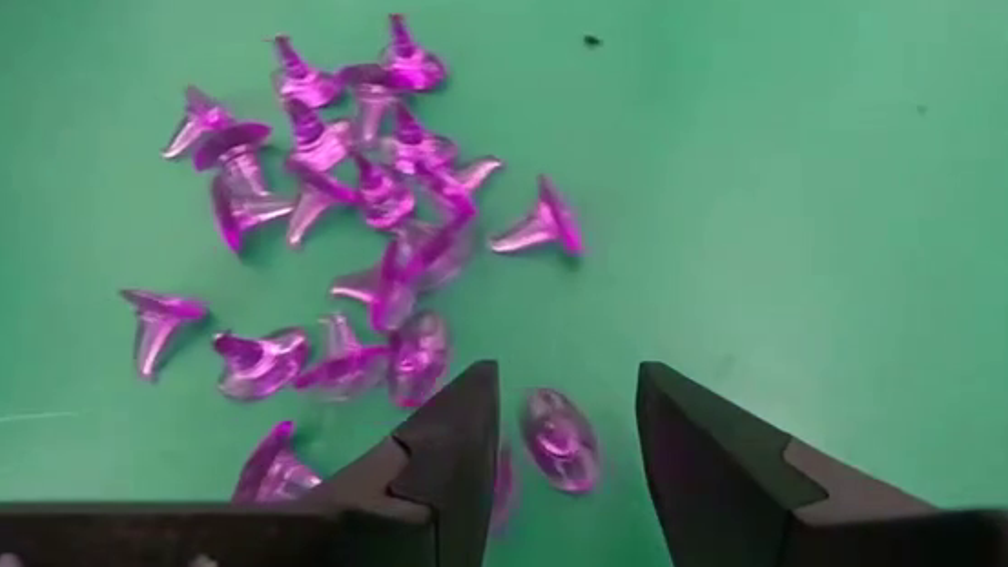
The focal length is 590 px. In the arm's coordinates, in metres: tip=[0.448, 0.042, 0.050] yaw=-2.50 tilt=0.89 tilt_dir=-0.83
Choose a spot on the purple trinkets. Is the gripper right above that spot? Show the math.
Purple trinkets: at (381, 199)
Spot straight below the gripper: (576, 432)
Gap right in the image ≈ -0.050 m
Gap up in the image ≈ 0.064 m
Image right, in the arm's axes = (cos(yaw), sin(yaw)) = (cos(-2.50), sin(-2.50)) = (-0.801, -0.598)
Image up, in the arm's axes = (-sin(yaw), cos(yaw)) = (0.598, -0.801)
Move = gap right * image right + gap up * image up = -0.050 * (-0.801, -0.598) + 0.064 * (0.598, -0.801) = (0.078, -0.021) m
Target = tip + move = (0.448, 0.042) + (0.078, -0.021) = (0.526, 0.021) m
Distance to move = sqrt(0.078^2 + (-0.021)^2) = 0.081 m
Lined up (within 0.02 m)? 0.081 >= 0.02, so no
